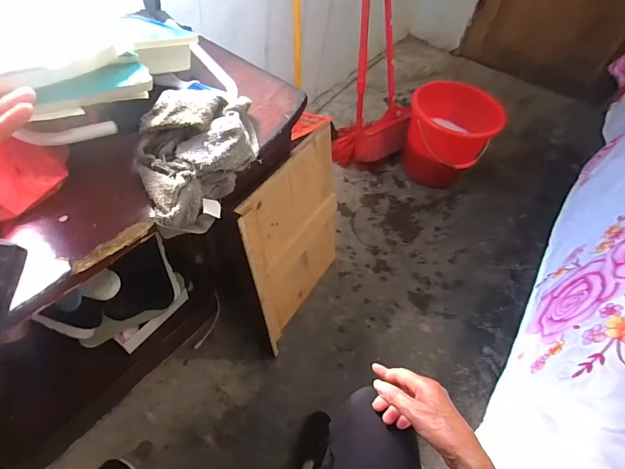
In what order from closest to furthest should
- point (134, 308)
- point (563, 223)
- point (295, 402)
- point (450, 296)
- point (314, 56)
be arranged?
point (134, 308) → point (295, 402) → point (563, 223) → point (450, 296) → point (314, 56)

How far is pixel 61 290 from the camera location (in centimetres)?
38.6

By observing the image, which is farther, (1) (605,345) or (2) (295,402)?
(2) (295,402)

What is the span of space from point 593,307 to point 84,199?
0.800 m

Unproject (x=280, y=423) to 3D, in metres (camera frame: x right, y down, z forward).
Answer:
(-0.077, 0.449, 0.876)

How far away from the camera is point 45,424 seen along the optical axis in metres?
0.699

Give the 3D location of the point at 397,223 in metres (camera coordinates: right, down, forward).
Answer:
(0.289, -0.039, 1.296)

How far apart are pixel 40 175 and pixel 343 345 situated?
0.798 metres

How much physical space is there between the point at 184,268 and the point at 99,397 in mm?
324

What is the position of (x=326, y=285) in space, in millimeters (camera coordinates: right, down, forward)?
(40, 152, 1116)

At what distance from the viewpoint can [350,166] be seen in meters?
1.428

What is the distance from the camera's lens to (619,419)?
0.485 m

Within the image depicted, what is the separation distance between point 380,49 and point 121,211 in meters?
1.628

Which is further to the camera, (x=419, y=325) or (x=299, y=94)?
(x=419, y=325)

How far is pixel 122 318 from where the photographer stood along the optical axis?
0.729 meters

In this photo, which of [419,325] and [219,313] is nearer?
[219,313]

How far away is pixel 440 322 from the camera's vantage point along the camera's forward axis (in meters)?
1.079

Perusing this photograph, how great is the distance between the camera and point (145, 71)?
44.6 centimetres

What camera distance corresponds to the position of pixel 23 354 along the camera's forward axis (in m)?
0.676

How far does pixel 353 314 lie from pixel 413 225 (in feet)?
1.324

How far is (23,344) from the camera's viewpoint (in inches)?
26.61

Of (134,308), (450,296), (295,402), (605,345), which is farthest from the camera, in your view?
(450,296)

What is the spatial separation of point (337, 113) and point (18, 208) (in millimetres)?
1388
